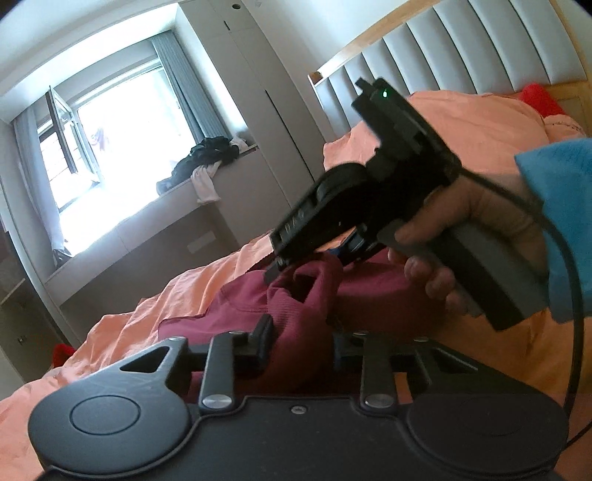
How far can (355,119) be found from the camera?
4.296 feet

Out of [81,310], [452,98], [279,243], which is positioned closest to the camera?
[279,243]

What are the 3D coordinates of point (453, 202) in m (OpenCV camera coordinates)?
(0.081, -0.029, 0.131)

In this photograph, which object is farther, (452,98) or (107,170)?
(107,170)

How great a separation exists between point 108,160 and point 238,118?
1402 mm

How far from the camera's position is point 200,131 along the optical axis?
201.5cm

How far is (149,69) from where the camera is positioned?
1830 mm

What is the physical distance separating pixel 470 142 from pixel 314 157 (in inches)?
65.21

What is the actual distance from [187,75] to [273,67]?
78.5cm

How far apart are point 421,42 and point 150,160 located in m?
2.374

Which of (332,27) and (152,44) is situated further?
(152,44)

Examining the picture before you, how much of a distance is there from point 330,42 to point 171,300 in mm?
1723

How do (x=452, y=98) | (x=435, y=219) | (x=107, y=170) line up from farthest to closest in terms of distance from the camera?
1. (x=107, y=170)
2. (x=452, y=98)
3. (x=435, y=219)

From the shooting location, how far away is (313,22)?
1.313 meters

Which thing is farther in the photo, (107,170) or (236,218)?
(107,170)

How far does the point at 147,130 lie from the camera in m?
2.162

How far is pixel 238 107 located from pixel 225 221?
2.700 feet

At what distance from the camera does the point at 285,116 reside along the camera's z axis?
6.076 ft

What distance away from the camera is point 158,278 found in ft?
6.577

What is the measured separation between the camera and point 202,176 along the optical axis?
156.8 centimetres

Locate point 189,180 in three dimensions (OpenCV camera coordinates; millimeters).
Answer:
(-703, -474, 1586)

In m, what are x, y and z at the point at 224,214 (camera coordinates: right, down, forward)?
(-0.493, -0.266, 1.709)

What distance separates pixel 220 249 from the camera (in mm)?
2216
